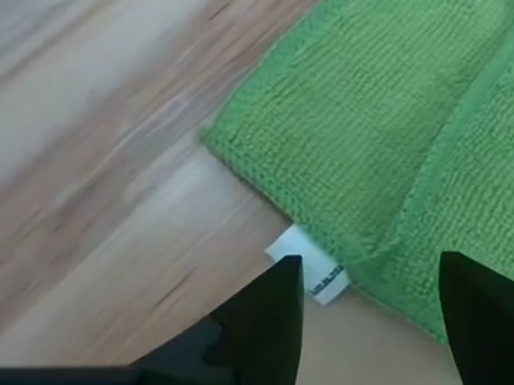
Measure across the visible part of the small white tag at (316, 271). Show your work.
Real span ≈ 2.1 cm
Opposite edges: (279, 236), (339, 293)
Span in the image = sqrt((339 - 279)^2 + (293 - 236)^2) = 83 px
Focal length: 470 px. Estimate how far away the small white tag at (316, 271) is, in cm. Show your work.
Depth = focal length * real span / span in the image = 470 * 2.1 / 83 = 11.9 cm
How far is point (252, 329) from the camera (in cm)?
6.9
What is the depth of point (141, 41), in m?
0.130
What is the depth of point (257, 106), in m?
0.127
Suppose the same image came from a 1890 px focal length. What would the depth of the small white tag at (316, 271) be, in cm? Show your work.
Depth = focal length * real span / span in the image = 1890 * 2.1 / 83 = 47.8 cm
